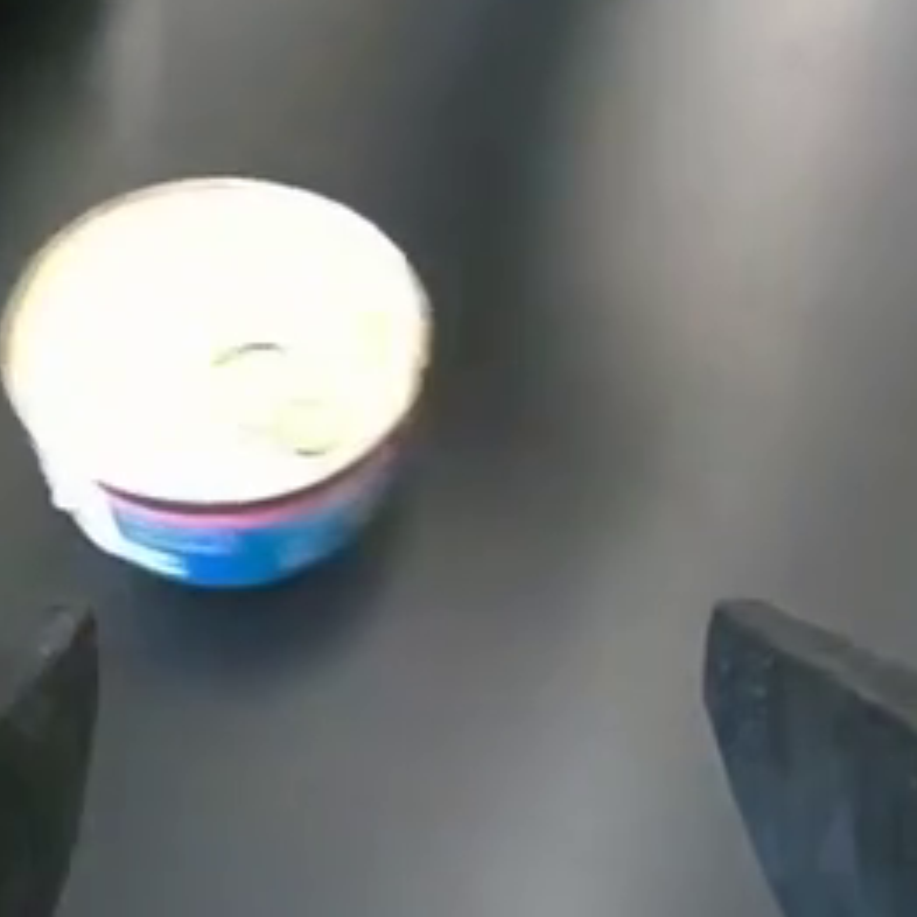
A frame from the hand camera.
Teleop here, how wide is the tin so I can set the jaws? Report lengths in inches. 3.5 inches
